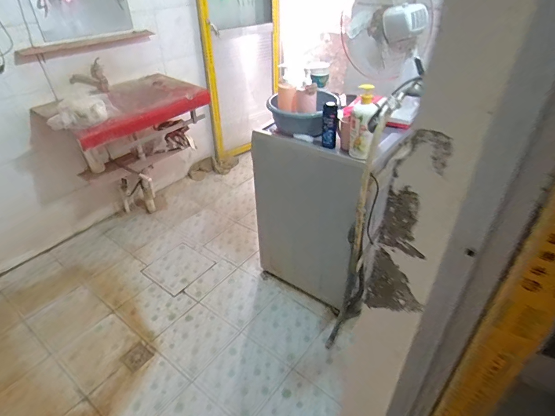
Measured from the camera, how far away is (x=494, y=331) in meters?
0.446

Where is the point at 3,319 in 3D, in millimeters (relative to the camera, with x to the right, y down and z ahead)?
(-1369, 555, 1734)

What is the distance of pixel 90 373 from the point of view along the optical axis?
1.458 metres

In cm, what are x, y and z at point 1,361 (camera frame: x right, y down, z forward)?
(-120.5, 67.0, 151.2)

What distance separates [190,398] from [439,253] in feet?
4.057

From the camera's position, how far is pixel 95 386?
4.650 ft

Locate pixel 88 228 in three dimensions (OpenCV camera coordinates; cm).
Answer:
(-123.2, 13.3, 225.7)

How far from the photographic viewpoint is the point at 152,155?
7.256 feet

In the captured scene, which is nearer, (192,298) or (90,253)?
(192,298)

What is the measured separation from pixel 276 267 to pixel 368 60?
1.097m

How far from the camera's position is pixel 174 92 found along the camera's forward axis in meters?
2.016

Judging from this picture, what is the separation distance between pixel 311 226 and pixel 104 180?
1425 mm

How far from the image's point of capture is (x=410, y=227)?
0.535 m

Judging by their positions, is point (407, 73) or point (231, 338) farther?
point (231, 338)

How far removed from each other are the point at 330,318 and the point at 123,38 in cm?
201.2

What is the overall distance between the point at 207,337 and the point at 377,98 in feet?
4.466

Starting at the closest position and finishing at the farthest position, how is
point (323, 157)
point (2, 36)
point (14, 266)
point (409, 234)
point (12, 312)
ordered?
1. point (409, 234)
2. point (323, 157)
3. point (2, 36)
4. point (12, 312)
5. point (14, 266)

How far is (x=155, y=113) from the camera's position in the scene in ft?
6.177

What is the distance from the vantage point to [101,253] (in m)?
2.155

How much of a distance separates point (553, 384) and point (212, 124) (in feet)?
8.791

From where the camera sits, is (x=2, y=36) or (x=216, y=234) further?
(x=216, y=234)

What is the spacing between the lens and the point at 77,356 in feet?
4.997

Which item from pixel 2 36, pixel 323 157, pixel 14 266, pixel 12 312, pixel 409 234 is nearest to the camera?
pixel 409 234
